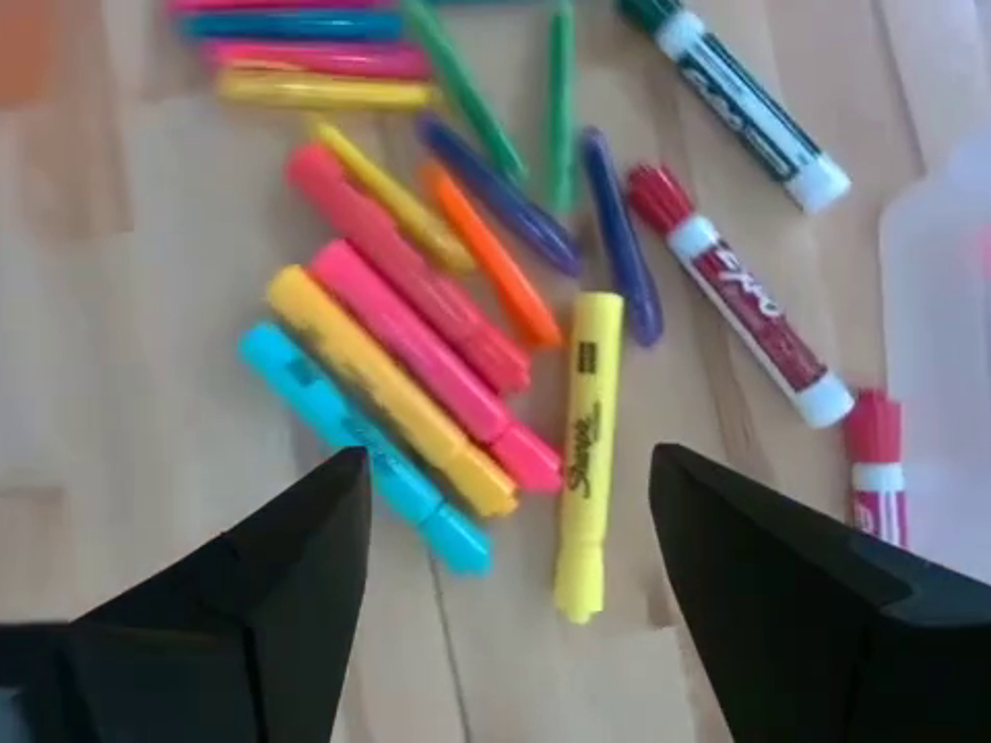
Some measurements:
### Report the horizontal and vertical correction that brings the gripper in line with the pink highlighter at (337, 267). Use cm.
Roughly 5.5 centimeters left and 0.3 centimeters up.

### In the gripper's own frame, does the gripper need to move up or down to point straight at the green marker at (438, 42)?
For pointing at the green marker at (438, 42), the required vertical shift in the tool frame is up.

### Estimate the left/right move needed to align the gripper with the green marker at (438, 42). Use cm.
Roughly 1.9 centimeters left for the green marker at (438, 42).

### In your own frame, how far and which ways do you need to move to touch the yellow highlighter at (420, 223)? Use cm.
Move the gripper 2.6 centimeters left, 1.7 centimeters up and 16.2 centimeters forward.

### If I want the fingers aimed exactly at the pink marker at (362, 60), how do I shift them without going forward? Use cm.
Adjust 4.9 centimeters left and 7.5 centimeters up.

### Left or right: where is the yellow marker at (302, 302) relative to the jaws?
Left, judging by the image.

